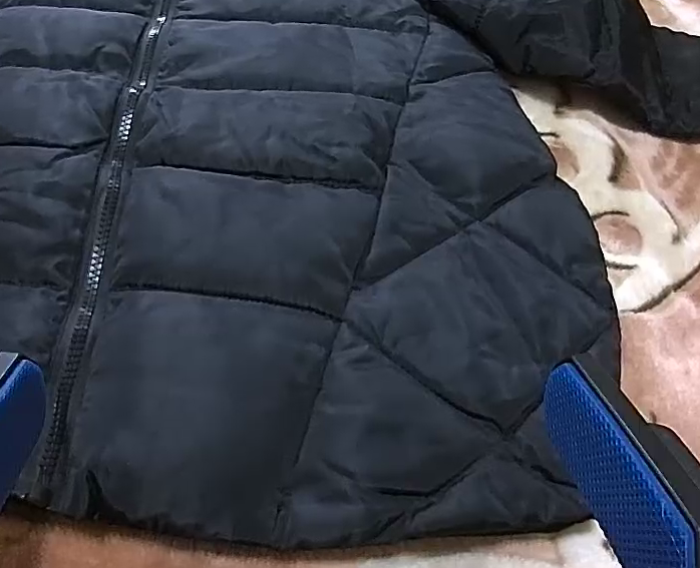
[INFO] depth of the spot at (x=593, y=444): 100 mm
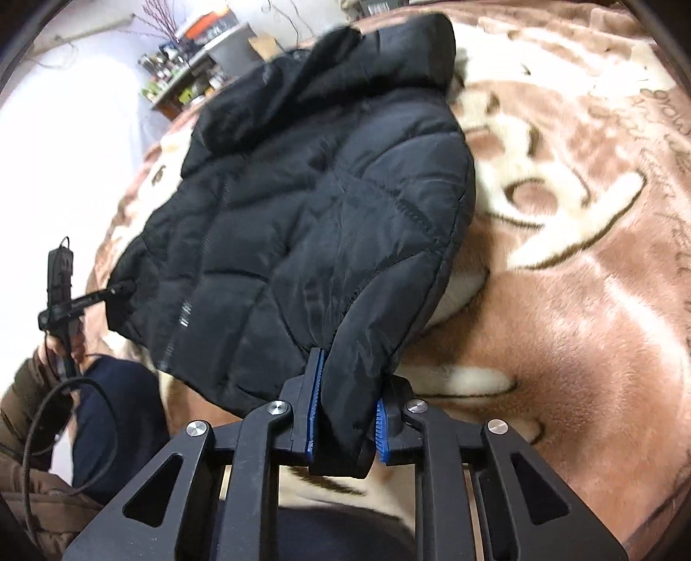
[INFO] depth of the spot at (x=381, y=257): 113 mm
